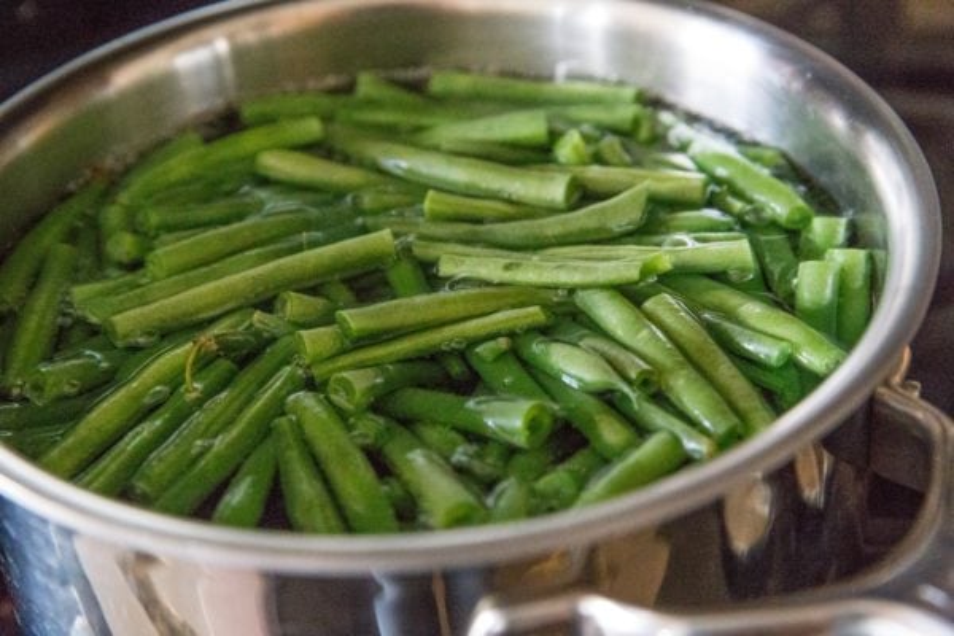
What distance separates the green bean at pixel (253,285) from the surface at (366,96)? Tell me briefly.
Looks like 103 millimeters.
What distance separates the surface at (533,53) from the surface at (433,515)? Tell me briefly.
Looks like 200 millimeters.
From the camera's point of view, which is nearer: the green bean at pixel (253,285) or the surface at (533,53)? Tell me briefly.
Should be the green bean at pixel (253,285).
Would the surface at (433,515) be farther from the viewpoint than the surface at (366,96)?
No.
Where along the depth axis is the surface at (597,457), counting from the camera? Tell me briefly.
About 445 millimeters.
